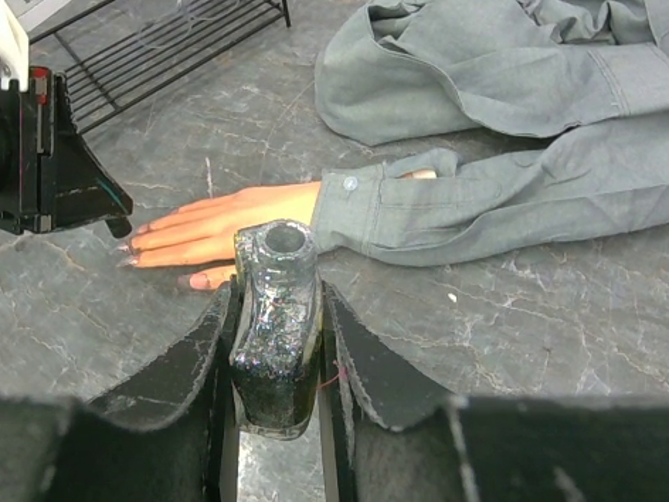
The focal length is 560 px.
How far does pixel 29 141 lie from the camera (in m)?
0.295

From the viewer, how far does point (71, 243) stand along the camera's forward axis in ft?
1.539

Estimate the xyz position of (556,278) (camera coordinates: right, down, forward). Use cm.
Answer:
(16.4, 2.0, 42.6)

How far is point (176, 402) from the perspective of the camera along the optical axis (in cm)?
7.4

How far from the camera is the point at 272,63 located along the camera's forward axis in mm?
573

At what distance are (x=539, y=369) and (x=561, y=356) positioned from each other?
19 millimetres

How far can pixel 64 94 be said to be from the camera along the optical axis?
314mm

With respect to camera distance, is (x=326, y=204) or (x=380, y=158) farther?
(x=380, y=158)

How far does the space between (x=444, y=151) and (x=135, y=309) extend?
0.273 meters

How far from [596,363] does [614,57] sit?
10.22 inches

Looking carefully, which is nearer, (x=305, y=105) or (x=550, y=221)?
(x=550, y=221)

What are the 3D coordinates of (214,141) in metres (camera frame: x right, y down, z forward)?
(-0.115, -0.106, 0.520)

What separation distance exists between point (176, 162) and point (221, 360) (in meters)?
0.449

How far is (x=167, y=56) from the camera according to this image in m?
0.583

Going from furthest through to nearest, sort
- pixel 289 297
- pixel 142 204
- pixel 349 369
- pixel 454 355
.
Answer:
pixel 142 204 → pixel 454 355 → pixel 289 297 → pixel 349 369

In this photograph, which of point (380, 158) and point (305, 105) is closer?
point (380, 158)

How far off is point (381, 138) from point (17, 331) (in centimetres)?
34.6

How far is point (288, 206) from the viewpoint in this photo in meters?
0.432

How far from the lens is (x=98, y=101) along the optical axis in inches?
21.89

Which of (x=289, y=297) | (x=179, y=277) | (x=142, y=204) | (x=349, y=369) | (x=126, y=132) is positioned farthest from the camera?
(x=126, y=132)

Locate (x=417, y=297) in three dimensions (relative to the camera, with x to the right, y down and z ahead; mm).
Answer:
(61, 34, 425)

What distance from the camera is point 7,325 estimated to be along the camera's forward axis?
0.432 metres

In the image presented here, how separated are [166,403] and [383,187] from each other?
354 mm
